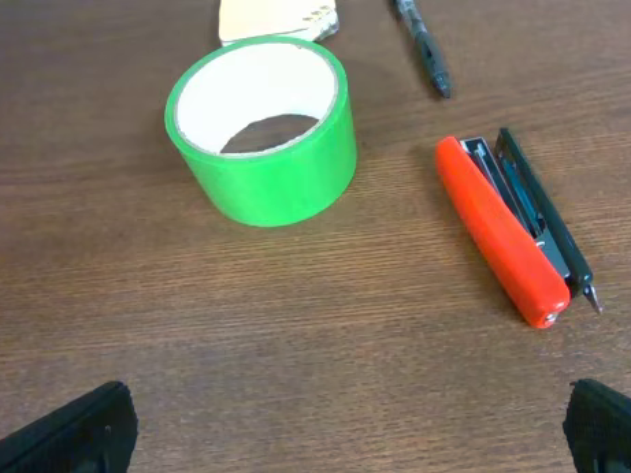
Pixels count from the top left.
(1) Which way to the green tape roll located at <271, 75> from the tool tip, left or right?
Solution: Left.
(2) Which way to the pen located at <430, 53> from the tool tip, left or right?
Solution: Right.
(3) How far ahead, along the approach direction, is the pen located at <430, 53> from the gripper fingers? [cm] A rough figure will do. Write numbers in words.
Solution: Twenty-three centimetres.
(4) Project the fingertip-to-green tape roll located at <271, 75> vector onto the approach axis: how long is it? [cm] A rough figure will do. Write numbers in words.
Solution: Nineteen centimetres.
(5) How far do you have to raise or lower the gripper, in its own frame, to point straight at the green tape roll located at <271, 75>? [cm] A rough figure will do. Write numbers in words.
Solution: Up by five centimetres.
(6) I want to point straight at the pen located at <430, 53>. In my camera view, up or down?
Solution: Up.
